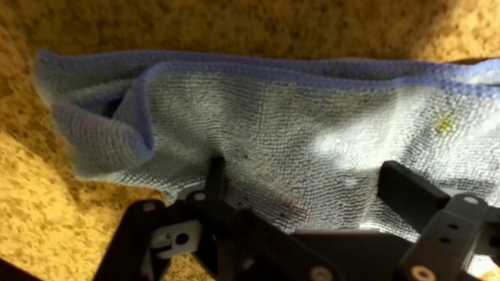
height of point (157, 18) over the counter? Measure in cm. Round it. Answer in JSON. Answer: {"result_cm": 0}
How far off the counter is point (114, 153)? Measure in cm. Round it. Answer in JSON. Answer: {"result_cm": 3}
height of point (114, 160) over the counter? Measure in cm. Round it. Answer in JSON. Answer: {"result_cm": 3}
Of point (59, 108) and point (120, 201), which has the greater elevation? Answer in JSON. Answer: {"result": "point (59, 108)"}
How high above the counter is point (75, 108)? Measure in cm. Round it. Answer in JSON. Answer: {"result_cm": 2}
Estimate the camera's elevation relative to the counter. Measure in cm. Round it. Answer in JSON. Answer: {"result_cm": 14}
